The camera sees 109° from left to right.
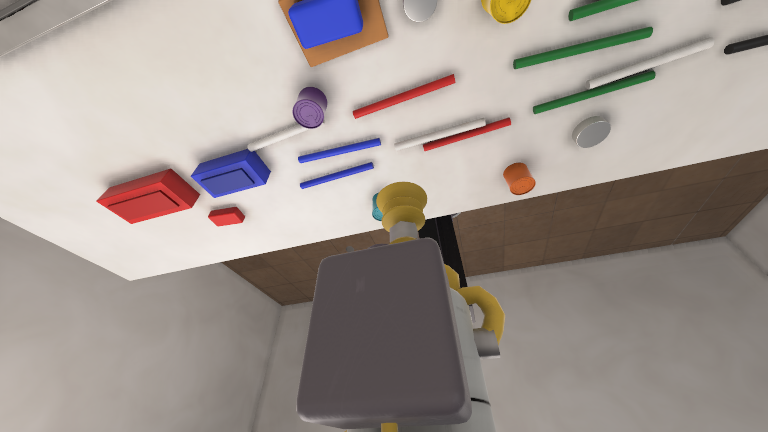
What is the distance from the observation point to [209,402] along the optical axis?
220.4cm

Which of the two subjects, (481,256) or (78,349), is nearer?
(78,349)

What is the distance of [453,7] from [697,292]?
10.158 ft

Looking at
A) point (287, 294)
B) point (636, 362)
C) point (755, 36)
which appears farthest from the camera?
point (287, 294)

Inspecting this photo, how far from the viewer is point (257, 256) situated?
2532mm

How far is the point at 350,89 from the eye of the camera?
572 mm

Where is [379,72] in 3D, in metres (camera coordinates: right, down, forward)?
(-0.009, -0.286, 0.548)

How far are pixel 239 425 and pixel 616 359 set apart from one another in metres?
3.146

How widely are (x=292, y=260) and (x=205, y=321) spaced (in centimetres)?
84.2

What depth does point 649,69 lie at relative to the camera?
1.804ft

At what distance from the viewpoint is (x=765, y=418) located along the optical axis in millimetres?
1692

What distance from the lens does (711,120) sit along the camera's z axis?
2.082 feet

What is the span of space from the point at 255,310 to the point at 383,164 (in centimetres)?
280.1

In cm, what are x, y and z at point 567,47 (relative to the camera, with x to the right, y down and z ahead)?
(34.0, -31.2, 51.0)

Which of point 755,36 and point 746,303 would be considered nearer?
point 755,36

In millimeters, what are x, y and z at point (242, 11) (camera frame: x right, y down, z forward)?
(-243, -351, 472)

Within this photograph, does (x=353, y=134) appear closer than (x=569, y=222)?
Yes

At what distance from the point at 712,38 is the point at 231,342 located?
126.28 inches

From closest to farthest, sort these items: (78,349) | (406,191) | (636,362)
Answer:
(406,191) → (78,349) → (636,362)

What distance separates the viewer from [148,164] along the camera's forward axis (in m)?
0.708

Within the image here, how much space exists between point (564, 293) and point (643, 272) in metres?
0.673

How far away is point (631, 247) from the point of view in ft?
8.190

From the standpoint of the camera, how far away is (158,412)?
72.77 inches
